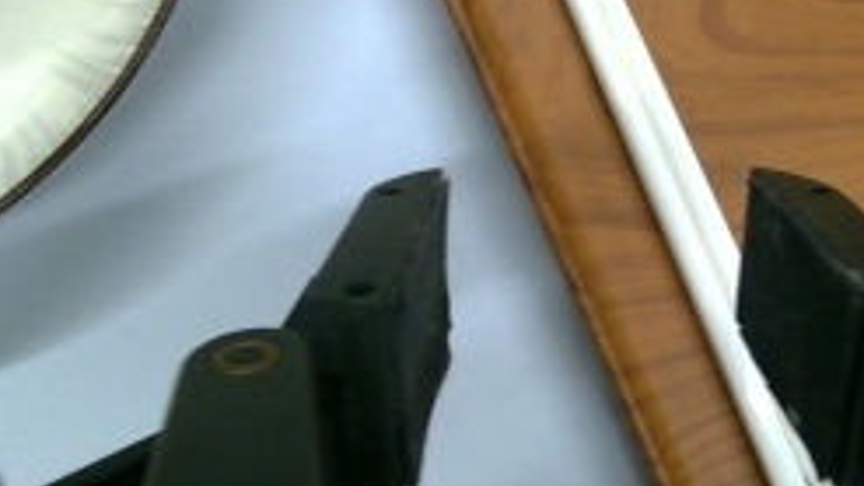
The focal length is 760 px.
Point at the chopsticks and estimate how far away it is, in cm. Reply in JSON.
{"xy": [662, 162], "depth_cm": 15.7}
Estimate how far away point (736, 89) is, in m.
0.166
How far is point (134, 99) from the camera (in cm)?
14.3
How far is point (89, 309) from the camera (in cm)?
13.9
